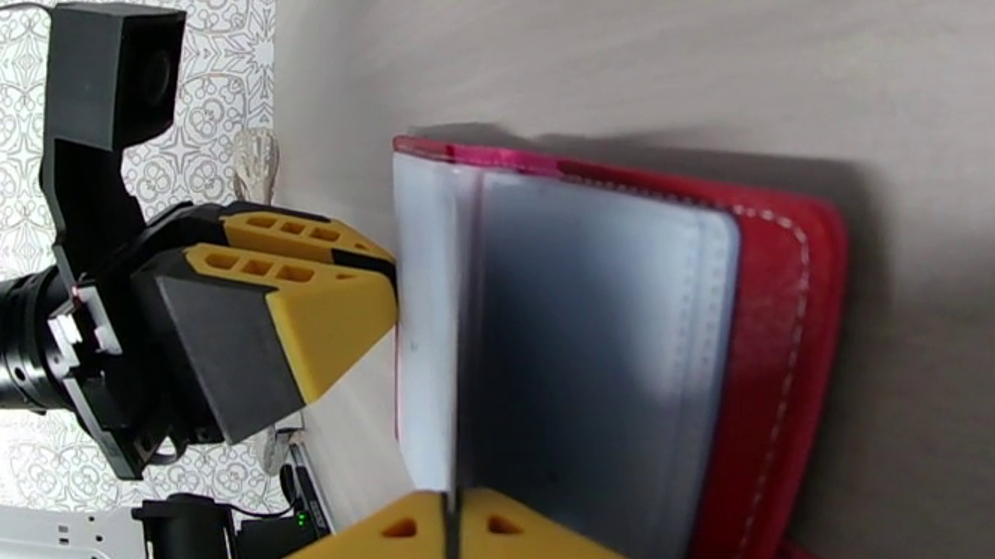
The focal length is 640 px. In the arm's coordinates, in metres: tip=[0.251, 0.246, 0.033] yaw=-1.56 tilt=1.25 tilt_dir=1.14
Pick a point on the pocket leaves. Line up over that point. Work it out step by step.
Pocket leaves: pixel (585, 375)
Going straight down, the gripper lands at: (564, 501)
Offset right in the image ≈ 0.003 m
Offset up in the image ≈ 0.024 m
Image right, in the arm's axes = (cos(yaw), sin(yaw)) = (cos(-1.56), sin(-1.56)) = (0.011, -1.000)
Image up, in the arm's axes = (-sin(yaw), cos(yaw)) = (1.000, 0.011)
Move = offset right × image right + offset up × image up = 0.003 × (0.011, -1.000) + 0.024 × (1.000, 0.011) = (0.024, -0.003) m
Goal = tip + move = (0.251, 0.246) + (0.024, -0.003) = (0.275, 0.243) m
Distance to move = √(0.024² + (-0.003)²) = 0.024 m
Lined up before moving (within 0.02 m)? 0.024 ≥ 0.02, so no
